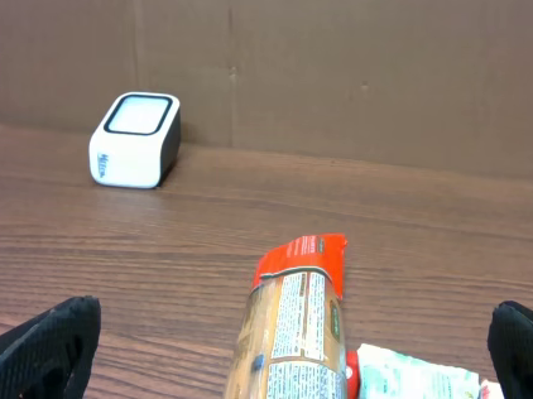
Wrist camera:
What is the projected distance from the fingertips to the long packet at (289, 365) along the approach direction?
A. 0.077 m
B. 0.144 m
A
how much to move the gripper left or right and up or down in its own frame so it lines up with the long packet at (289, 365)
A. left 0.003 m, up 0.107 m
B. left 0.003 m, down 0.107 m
B
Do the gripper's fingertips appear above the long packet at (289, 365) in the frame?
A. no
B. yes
B
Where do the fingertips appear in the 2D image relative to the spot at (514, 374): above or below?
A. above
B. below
A
